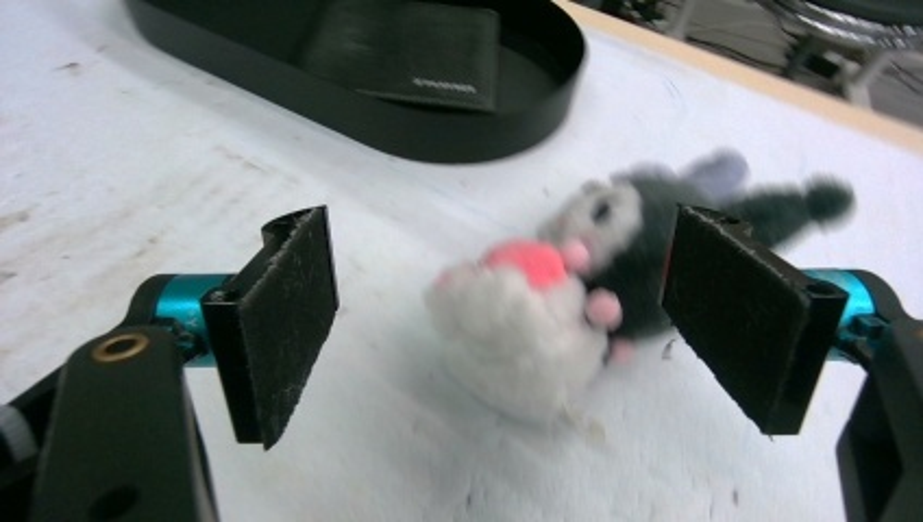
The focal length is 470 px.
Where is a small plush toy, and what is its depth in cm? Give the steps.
Position in the image: (523, 325)
Edge pixels: (493, 248), (566, 408)
Span in pixels = √((566 − 493)² + (408 − 248)²) = 176 px
Physical span ≈ 5.2 cm
Distance from the camera = focal length × physical span / span in pixels = 470 × 5.2 / 176 = 13.9 cm
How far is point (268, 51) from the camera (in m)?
0.279
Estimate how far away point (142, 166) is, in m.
0.216
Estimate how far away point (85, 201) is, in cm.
20.1
